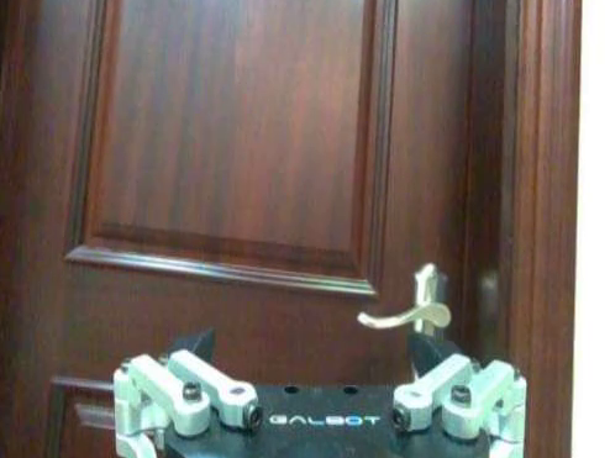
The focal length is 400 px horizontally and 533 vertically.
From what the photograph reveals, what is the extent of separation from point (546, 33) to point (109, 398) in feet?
2.167

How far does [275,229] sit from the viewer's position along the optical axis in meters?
0.573

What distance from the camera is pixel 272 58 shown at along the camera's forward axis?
58.4 cm

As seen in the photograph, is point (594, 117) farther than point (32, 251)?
No

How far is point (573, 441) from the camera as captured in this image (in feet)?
1.542

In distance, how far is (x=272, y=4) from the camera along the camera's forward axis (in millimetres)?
588

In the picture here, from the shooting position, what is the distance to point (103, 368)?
1.826 feet

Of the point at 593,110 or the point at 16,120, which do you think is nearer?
the point at 593,110

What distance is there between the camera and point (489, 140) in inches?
20.64

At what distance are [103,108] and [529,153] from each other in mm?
569

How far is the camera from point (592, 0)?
492 millimetres

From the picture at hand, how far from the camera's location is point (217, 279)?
563 mm

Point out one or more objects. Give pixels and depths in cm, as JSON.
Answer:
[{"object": "silver door handle", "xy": [413, 314], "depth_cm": 53.1}, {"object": "dark brown wooden door", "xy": [243, 104], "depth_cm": 58.0}]

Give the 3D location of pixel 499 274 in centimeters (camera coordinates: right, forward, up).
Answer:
(23.0, 48.6, -4.0)

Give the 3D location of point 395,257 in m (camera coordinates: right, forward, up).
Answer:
(0.127, 0.573, -0.029)

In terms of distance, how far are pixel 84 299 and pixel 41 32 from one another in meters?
0.304

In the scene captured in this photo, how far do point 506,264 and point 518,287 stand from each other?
2.3cm
